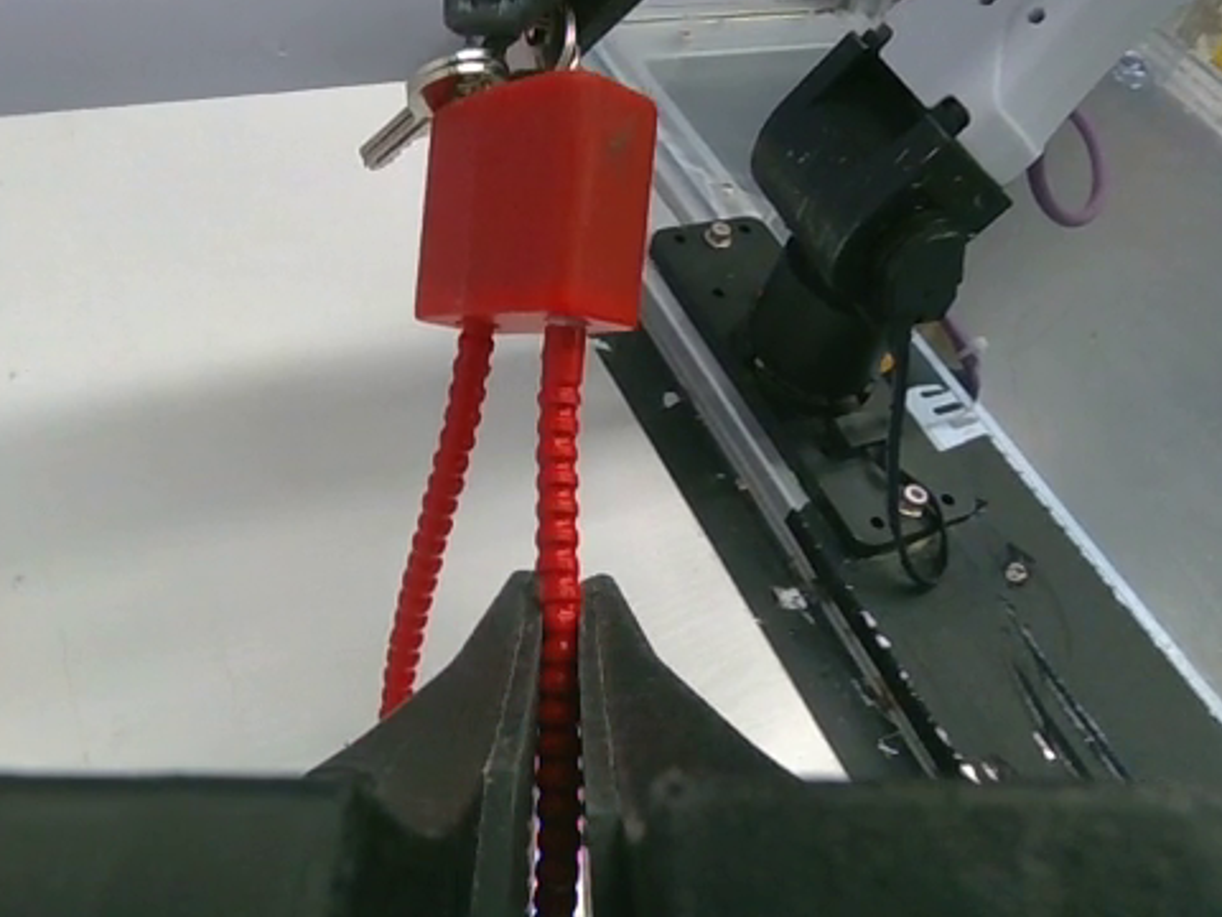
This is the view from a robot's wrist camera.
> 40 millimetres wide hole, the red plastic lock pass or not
yes
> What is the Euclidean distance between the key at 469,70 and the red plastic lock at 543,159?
~26 millimetres
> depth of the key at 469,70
~138 millimetres
